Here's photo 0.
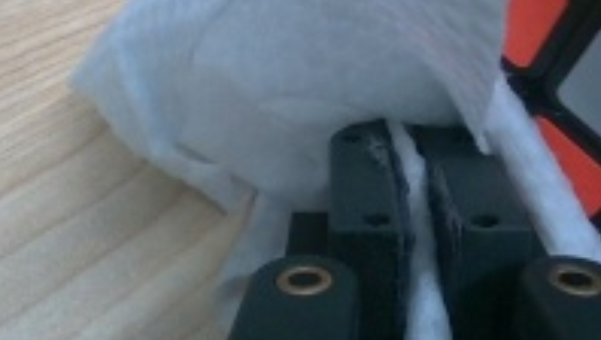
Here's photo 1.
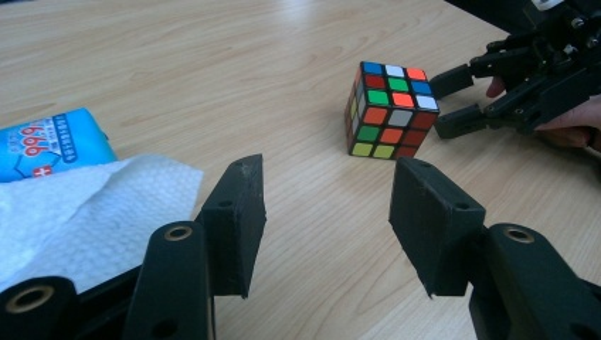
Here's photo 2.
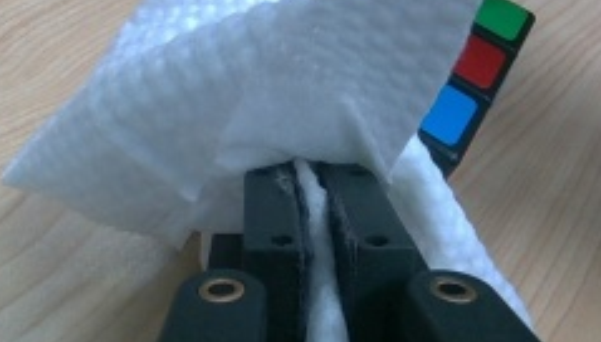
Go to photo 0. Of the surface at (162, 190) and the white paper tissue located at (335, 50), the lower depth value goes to the white paper tissue located at (335, 50).
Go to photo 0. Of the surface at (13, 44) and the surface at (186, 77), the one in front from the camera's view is the surface at (186, 77).
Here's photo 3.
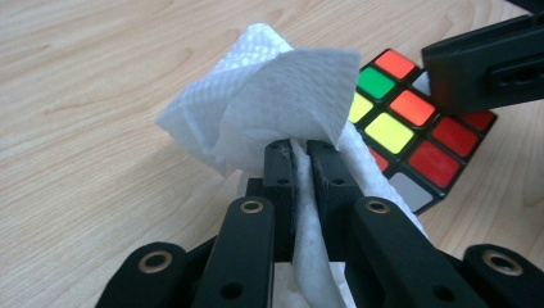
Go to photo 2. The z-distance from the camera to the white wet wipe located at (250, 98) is 82 millimetres.
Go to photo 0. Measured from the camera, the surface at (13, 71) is 121 millimetres away.
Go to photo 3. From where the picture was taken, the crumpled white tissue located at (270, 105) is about 85 millimetres away.
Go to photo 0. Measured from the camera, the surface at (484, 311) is 71 millimetres away.
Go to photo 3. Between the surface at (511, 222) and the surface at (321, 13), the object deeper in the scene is the surface at (321, 13).
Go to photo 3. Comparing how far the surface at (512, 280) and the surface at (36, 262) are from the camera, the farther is the surface at (36, 262).
